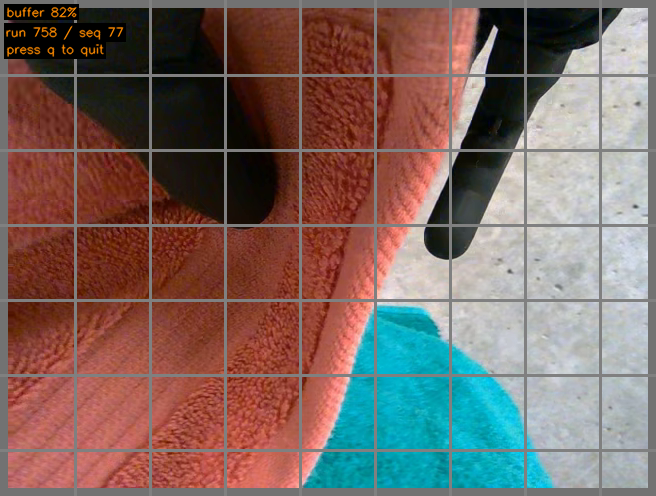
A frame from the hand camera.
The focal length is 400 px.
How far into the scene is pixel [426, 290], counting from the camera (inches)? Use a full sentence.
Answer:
Seen from the camera, pixel [426, 290] lies at a depth of 24.6 in.
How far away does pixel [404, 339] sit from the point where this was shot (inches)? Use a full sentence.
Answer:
Pixel [404, 339] sits 9.9 in from the camera.
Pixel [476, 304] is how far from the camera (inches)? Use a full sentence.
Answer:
From the lens, pixel [476, 304] is about 24.2 in away.
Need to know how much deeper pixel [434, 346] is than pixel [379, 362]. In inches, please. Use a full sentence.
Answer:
The depth gap between pixel [379, 362] and the farther pixel [434, 346] is 1.3 in.
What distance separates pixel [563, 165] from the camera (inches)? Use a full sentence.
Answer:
The distance between the lens and pixel [563, 165] is 21.1 in.
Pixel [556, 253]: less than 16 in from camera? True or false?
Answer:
False
